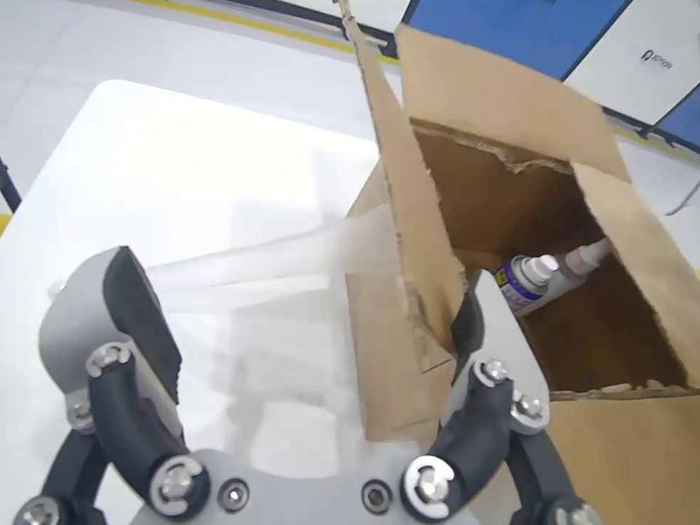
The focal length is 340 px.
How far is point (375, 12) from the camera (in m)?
2.094
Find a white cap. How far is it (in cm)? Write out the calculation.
Pixel: (540, 267)
Opposite edges: (523, 274), (558, 267)
Apparent span = √((558 − 523)² + (274 − 267)²) = 36 px
Real span ≈ 3.2 cm
Depth = focal length × real span / apparent span = 340 × 3.2 / 36 = 30.2 cm
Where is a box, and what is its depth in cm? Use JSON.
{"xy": [498, 162], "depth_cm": 33.5}
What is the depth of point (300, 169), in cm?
47.0
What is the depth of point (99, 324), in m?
0.085
